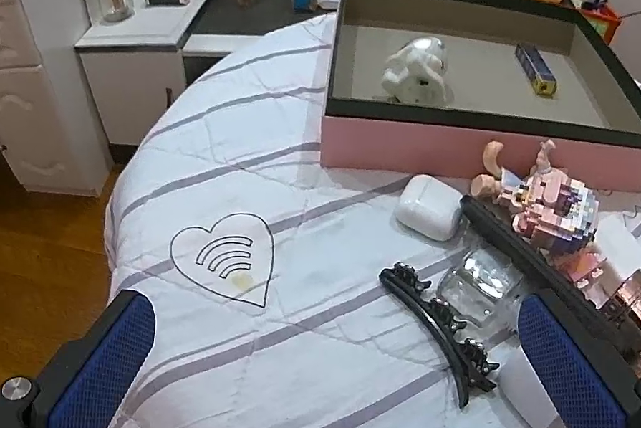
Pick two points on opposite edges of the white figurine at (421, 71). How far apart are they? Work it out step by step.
Actual span ≈ 4.8 cm
Opposite edges: (384, 71), (444, 71)
Apparent span = 444 − 384 = 60 px
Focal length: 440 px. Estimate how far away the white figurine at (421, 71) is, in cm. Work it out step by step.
Depth = focal length × actual span ÷ apparent span = 440 × 4.8 ÷ 60 = 35.2 cm
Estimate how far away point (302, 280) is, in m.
0.251
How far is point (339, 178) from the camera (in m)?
0.310
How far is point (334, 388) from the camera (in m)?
0.206
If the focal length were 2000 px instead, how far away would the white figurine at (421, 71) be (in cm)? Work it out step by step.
Depth = focal length × actual span ÷ apparent span = 2000 × 4.8 ÷ 60 = 160.0 cm
